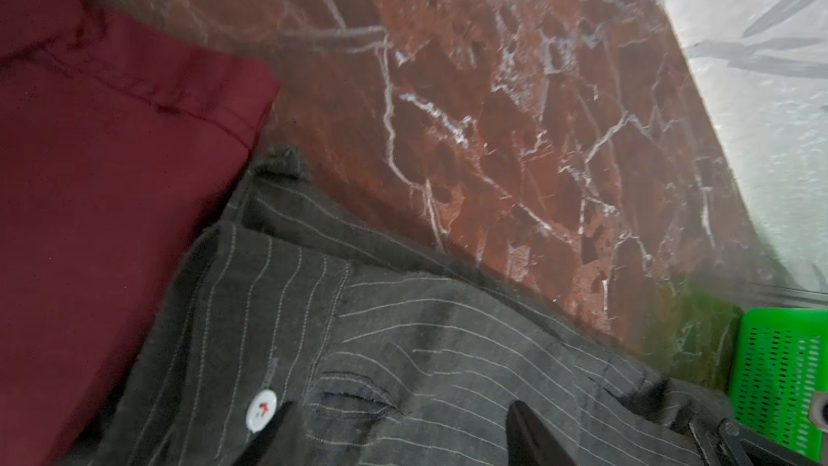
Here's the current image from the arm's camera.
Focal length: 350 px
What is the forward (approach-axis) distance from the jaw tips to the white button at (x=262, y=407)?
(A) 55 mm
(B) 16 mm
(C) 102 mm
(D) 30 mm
(B) 16 mm
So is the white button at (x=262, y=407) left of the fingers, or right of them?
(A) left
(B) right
(A) left
